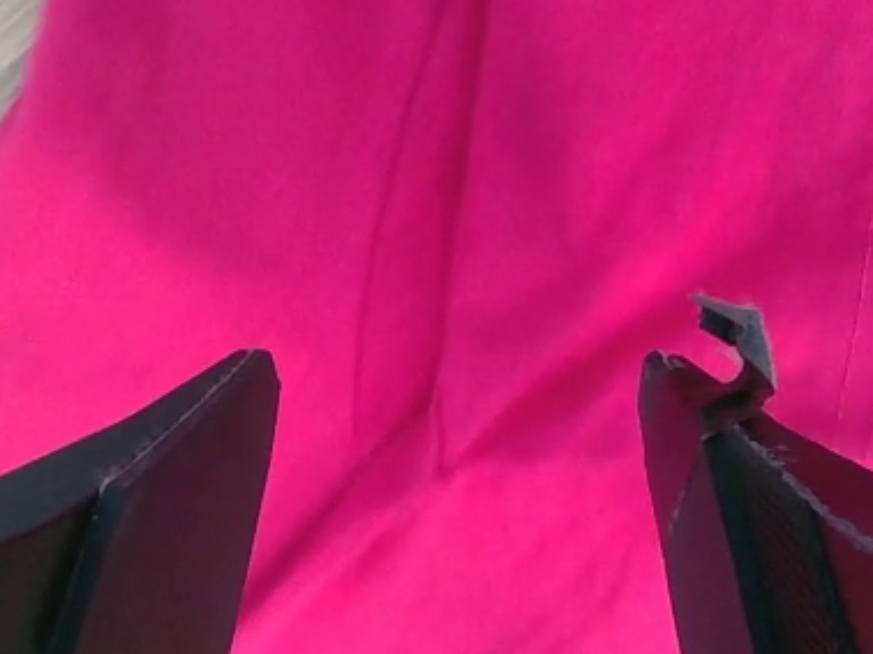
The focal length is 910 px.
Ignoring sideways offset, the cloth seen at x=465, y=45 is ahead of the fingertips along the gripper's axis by 6.6 cm.
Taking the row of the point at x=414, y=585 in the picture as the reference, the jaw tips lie above it.
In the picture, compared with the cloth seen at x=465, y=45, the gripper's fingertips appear lower.
